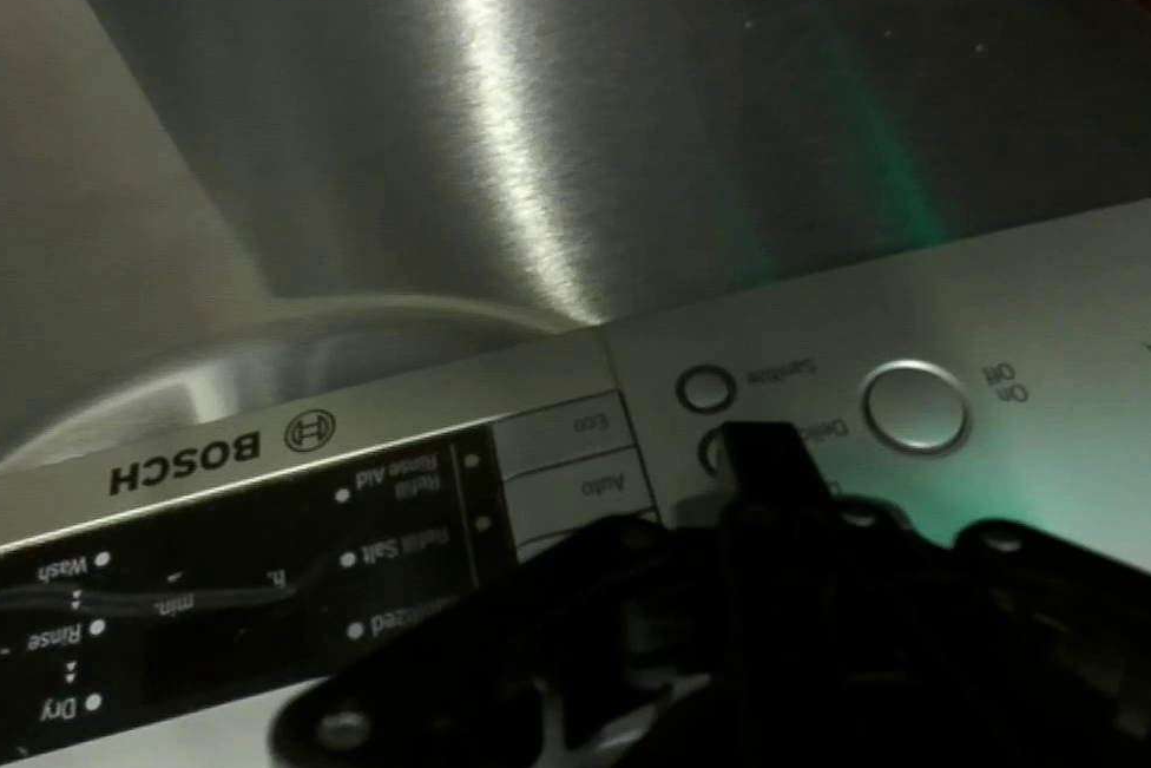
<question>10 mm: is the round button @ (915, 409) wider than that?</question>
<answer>Yes.</answer>
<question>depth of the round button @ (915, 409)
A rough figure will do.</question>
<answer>That's 7 in.</answer>
